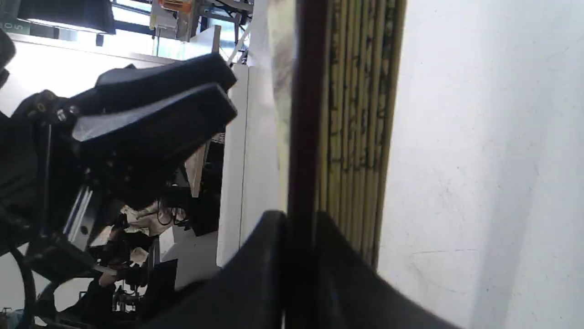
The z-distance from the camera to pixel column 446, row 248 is 0.262 m.
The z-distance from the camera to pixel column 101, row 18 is 3.468 m.
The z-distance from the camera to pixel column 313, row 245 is 0.098 m.
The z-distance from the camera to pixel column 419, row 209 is 0.292 m.
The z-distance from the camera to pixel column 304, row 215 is 0.096 m.
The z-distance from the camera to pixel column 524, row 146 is 0.215 m.
